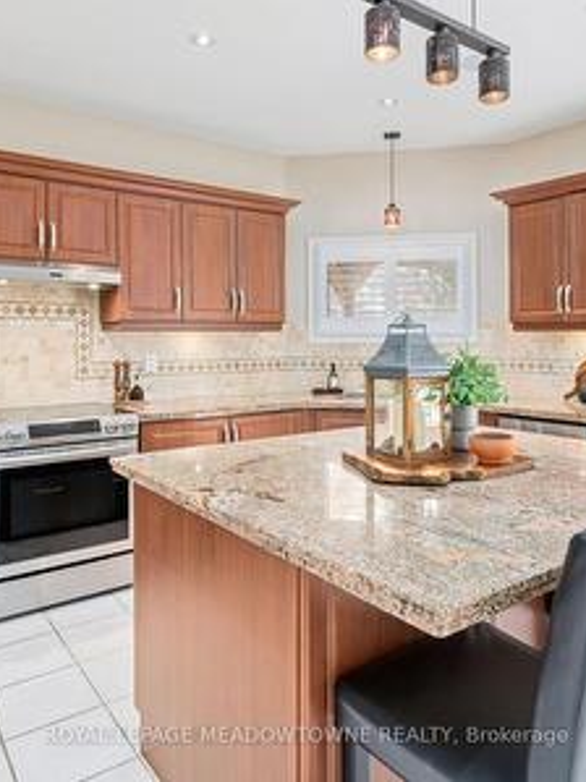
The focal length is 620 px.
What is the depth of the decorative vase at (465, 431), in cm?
189.4
